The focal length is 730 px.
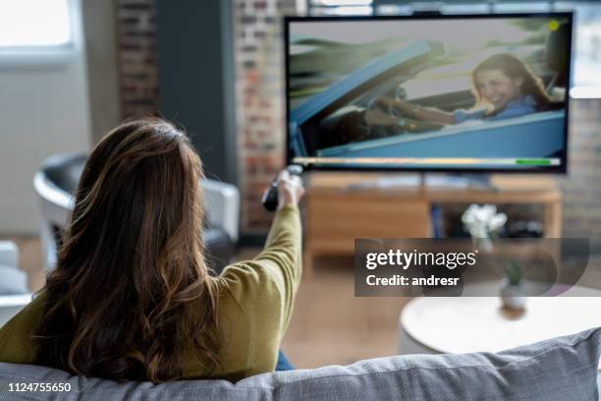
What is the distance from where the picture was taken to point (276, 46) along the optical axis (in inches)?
162

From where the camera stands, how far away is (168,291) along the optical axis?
113cm

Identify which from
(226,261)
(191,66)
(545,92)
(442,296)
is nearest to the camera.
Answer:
(545,92)

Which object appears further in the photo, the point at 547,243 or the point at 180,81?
the point at 180,81

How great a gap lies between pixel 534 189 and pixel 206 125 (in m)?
1.78

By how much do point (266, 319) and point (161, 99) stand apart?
3.07m

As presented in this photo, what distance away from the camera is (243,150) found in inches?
168

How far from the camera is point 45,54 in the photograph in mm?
4449

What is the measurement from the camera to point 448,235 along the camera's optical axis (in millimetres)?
4160

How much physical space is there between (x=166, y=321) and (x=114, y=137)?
0.30m

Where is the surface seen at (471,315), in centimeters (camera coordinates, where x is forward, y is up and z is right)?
(229, -36, 54)

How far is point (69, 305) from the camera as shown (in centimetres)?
113

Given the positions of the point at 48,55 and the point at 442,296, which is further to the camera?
the point at 48,55

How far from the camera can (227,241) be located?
3.28 meters

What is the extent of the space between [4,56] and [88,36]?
626 millimetres

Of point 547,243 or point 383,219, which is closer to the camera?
point 547,243

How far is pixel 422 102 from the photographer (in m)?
1.79

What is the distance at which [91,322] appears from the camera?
1098mm

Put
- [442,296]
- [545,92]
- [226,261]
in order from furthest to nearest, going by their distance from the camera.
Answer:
[226,261] → [442,296] → [545,92]

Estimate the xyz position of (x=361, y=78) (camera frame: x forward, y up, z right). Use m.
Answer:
(1.83, 0.31, 0.15)

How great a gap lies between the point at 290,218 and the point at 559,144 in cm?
76

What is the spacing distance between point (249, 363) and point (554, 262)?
1.04 m

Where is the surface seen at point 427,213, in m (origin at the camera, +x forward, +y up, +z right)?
(3.70, -0.07, 0.65)
